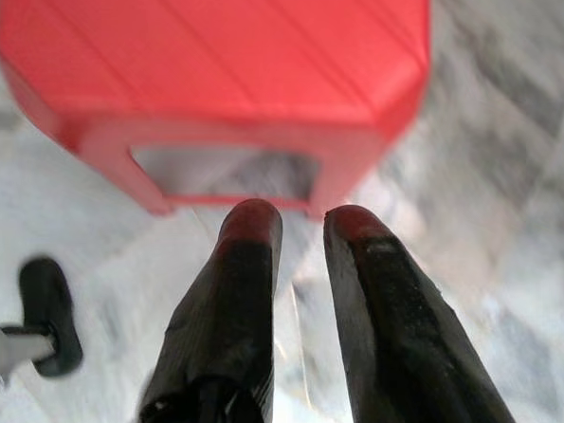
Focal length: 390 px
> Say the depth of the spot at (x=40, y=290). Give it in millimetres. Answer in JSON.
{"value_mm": 574}
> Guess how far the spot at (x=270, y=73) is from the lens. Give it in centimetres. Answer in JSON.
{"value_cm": 19.7}
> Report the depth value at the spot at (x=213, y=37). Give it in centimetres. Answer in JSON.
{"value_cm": 19.8}
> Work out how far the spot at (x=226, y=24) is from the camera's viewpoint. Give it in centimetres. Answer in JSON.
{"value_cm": 19.8}
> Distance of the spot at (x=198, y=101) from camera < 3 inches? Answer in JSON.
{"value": false}
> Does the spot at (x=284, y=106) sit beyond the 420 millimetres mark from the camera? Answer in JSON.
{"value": false}
